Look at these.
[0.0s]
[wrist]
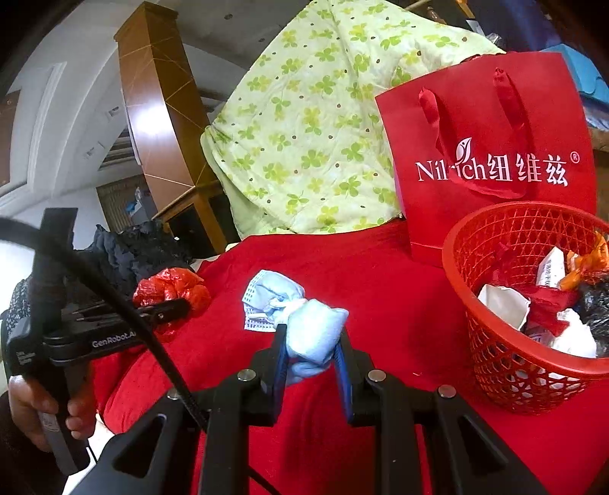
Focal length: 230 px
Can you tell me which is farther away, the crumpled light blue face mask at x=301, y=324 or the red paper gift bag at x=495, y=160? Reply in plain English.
The red paper gift bag is the more distant one.

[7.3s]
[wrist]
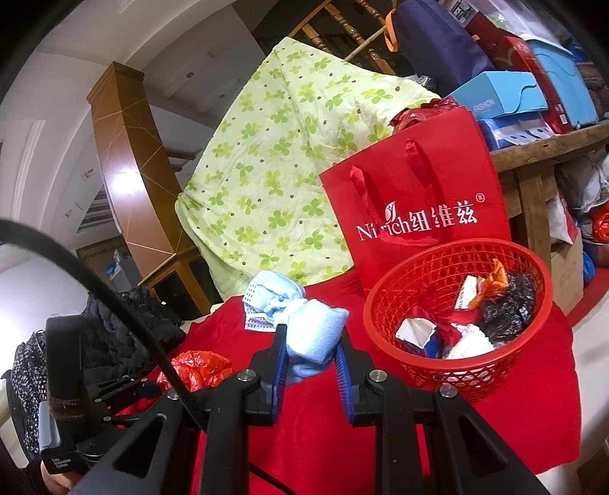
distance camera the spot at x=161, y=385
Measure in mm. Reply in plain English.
175mm or so.

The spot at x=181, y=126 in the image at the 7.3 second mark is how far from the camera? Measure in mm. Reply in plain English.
It's roughly 2435mm from the lens.

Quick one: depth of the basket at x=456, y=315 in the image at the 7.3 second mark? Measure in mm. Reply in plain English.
That's 256mm.

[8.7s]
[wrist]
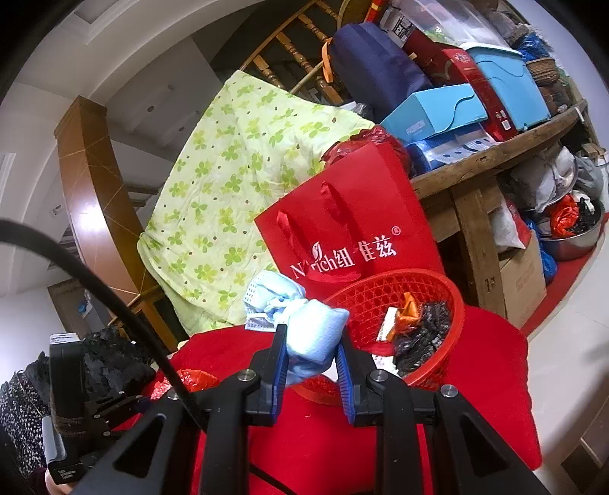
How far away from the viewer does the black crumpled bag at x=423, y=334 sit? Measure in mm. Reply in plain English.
It's roughly 239mm from the lens.

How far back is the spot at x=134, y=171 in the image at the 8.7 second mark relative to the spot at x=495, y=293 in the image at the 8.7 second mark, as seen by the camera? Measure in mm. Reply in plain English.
Approximately 1957mm.

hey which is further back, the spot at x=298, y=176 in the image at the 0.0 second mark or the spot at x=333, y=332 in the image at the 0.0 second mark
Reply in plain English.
The spot at x=298, y=176 in the image at the 0.0 second mark is the farther one.

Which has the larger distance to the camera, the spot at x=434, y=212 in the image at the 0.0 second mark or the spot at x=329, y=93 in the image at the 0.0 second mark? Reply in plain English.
I'd go with the spot at x=329, y=93 in the image at the 0.0 second mark.

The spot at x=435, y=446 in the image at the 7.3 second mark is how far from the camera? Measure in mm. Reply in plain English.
Roughly 48mm from the viewpoint.

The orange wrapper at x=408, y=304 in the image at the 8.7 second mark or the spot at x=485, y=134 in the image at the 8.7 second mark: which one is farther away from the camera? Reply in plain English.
I'd go with the spot at x=485, y=134 in the image at the 8.7 second mark.

